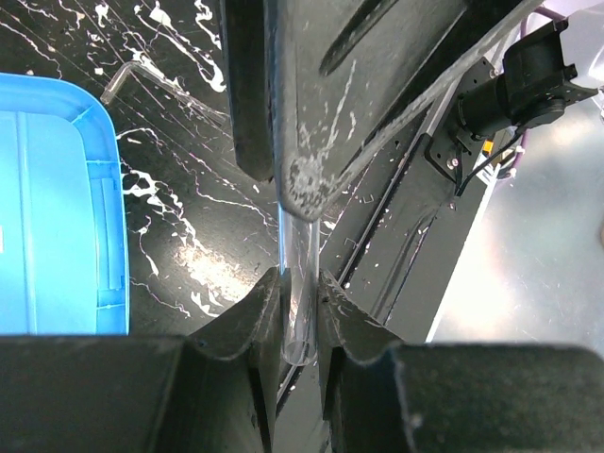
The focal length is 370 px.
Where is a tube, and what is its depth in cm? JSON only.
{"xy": [298, 235], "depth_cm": 10.7}
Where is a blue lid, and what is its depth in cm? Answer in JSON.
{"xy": [63, 252], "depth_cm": 27.3}
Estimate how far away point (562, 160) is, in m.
0.57
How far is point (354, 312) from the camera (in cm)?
9.7
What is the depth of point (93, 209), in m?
0.29
